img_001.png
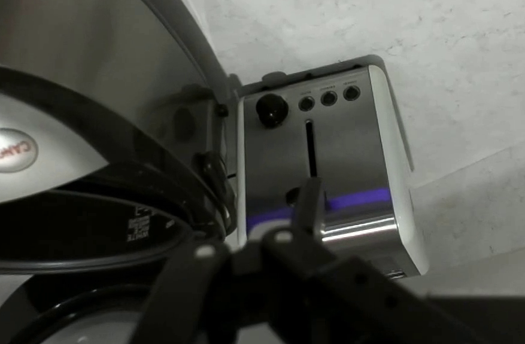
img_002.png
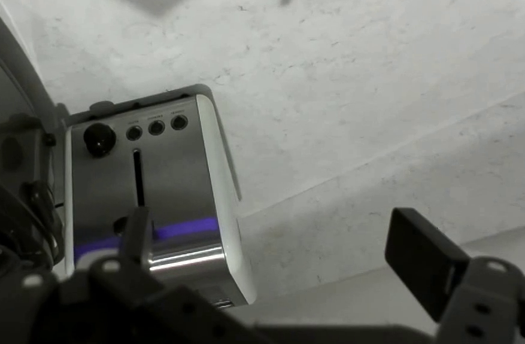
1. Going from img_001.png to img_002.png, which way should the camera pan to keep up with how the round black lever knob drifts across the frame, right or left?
left
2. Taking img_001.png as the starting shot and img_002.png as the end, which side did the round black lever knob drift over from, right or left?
right
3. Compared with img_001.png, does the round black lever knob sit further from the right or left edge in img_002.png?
right
